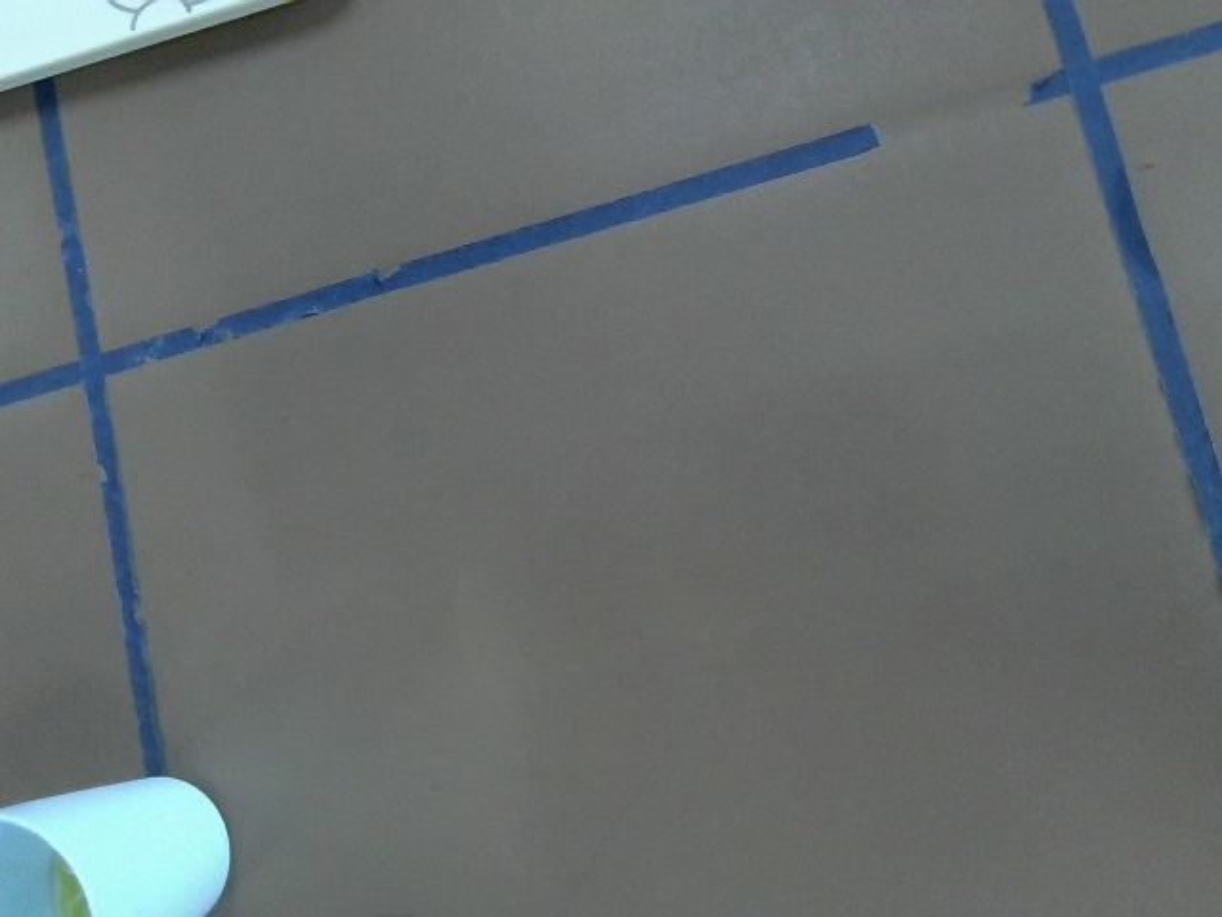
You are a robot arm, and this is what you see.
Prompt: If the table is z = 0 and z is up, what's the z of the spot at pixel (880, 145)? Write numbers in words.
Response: Zero centimetres.

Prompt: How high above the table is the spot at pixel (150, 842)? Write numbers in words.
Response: Five centimetres.

